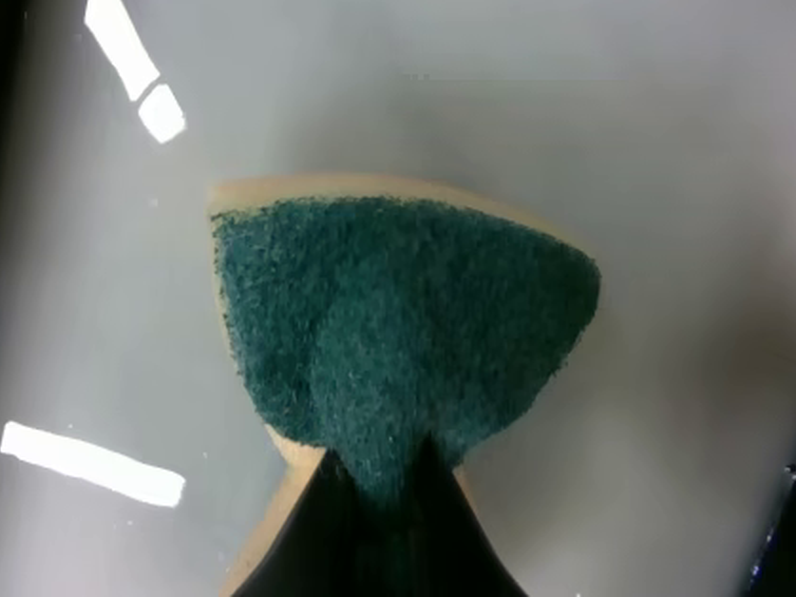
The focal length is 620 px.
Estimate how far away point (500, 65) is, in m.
0.114
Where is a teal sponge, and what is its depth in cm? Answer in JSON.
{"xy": [413, 305], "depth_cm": 9.1}
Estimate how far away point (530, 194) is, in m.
0.119
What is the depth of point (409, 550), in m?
0.082
